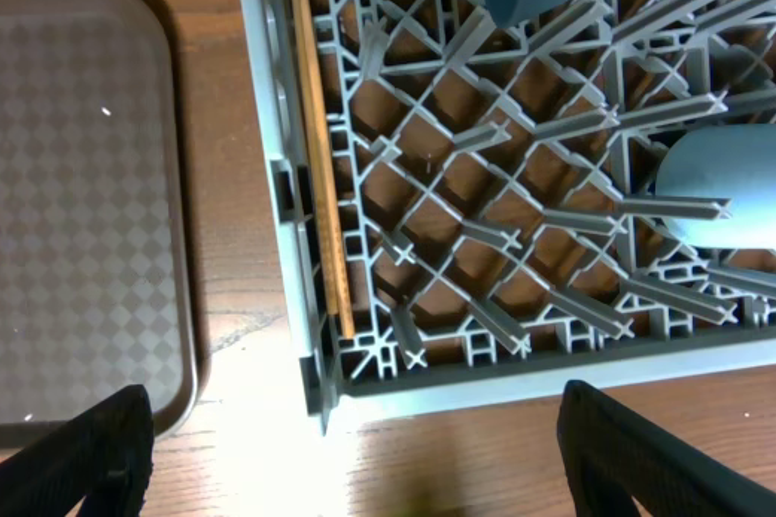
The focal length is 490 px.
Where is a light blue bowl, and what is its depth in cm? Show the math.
Location: (745, 182)
Opposite edges: (744, 125), (744, 248)
Apparent span = 248 − 125 = 123 px
Physical span ≈ 6.6 cm
Depth = focal length × physical span / apparent span = 490 × 6.6 / 123 = 26.3 cm
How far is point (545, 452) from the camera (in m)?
0.352
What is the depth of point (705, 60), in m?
0.300
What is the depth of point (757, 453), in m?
0.356
